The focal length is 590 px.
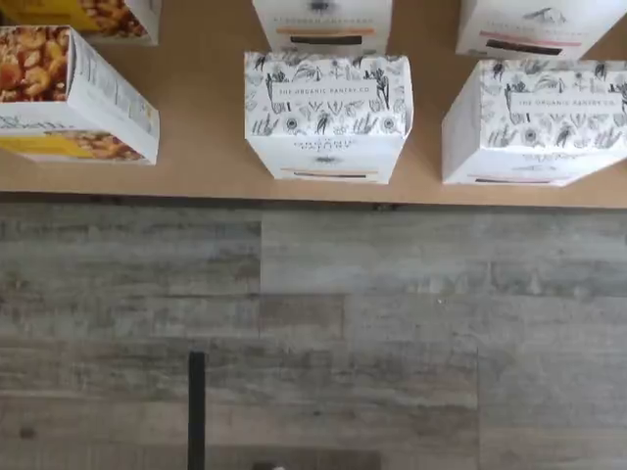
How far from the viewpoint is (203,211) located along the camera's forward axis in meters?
0.692

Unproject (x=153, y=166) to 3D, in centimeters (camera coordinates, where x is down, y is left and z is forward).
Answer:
(-8.3, 17.7, 62.3)

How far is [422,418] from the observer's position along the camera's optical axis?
65.9cm

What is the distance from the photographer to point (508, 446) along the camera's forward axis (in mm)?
652

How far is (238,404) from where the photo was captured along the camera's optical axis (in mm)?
672

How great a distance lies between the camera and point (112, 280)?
69.0 centimetres

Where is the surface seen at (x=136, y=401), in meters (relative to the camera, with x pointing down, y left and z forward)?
(0.178, 0.211, 0.678)

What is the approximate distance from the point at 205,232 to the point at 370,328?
222mm

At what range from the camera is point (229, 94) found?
626 millimetres

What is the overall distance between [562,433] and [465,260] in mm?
213

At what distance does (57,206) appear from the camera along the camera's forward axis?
2.296 feet

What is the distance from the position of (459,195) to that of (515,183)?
5.7 centimetres

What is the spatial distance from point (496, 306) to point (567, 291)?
0.080 metres

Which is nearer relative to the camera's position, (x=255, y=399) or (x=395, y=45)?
(x=395, y=45)

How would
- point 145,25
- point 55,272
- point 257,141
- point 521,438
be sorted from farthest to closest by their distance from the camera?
point 55,272, point 521,438, point 145,25, point 257,141

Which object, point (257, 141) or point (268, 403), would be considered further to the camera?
point (268, 403)

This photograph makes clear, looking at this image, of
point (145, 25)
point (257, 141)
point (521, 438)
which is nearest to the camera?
point (257, 141)

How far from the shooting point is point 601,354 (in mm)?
655

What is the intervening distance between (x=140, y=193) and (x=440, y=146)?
0.317 metres

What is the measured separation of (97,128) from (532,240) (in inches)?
18.43

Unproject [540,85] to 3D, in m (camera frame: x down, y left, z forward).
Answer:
(-0.115, -0.157, 0.427)

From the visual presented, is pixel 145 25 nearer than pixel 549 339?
Yes

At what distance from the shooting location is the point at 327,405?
0.667 m
